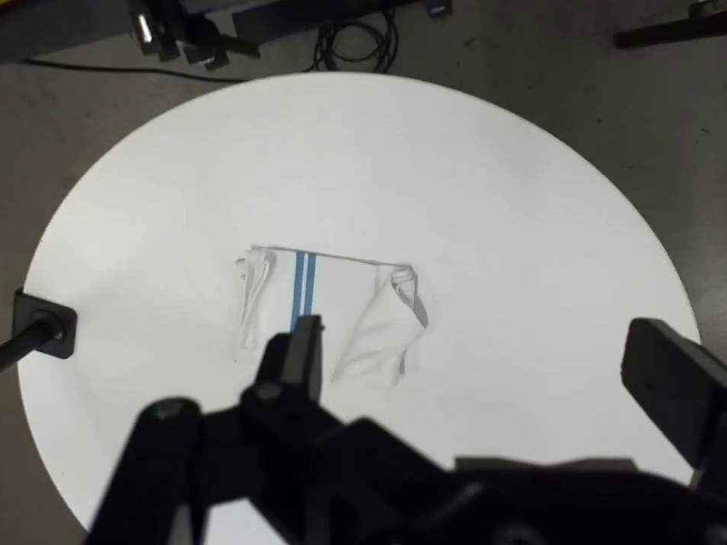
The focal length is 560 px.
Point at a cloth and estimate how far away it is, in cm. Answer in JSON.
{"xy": [300, 282], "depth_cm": 67.4}
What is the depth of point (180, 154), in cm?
64.1
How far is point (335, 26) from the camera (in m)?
1.220
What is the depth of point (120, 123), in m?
1.402
